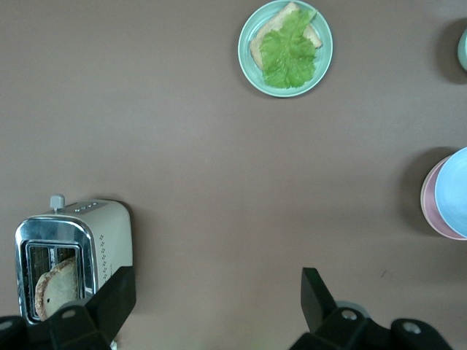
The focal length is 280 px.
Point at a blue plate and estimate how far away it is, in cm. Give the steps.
Position in the image: (451, 182)
Endpoints: (450, 157), (450, 227)
Apparent size = 227 - 157 = 70 px
Real size ≈ 14.7 cm
Distance from the camera = focal length * real size / apparent size = 280 * 14.7 / 70 = 58.8 cm
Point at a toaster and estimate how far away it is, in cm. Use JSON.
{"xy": [86, 231], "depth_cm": 49.8}
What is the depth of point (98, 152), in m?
0.651
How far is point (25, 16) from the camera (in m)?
0.623
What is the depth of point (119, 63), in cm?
62.4
